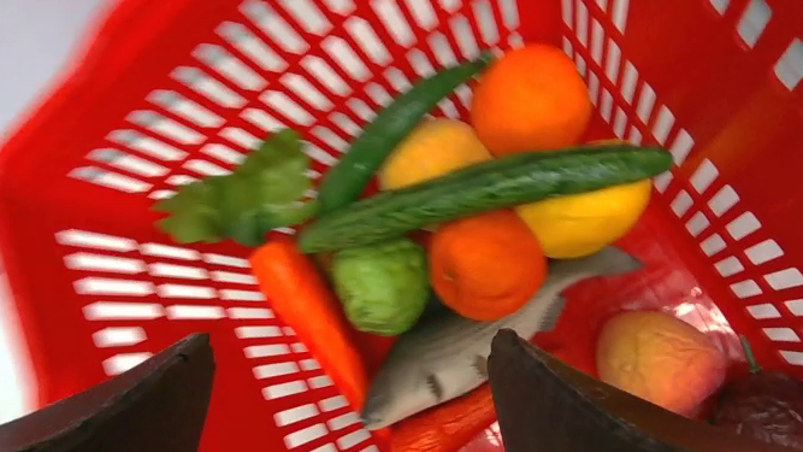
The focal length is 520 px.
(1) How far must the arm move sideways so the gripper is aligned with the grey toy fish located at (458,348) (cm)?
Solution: Right: 7.4cm
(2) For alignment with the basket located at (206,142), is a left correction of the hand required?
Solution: Yes
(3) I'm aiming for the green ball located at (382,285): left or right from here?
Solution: Right
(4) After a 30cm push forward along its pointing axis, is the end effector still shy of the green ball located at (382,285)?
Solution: No
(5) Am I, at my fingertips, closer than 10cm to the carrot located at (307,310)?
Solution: No
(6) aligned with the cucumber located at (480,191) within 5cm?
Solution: No
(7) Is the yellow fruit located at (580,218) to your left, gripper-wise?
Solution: No
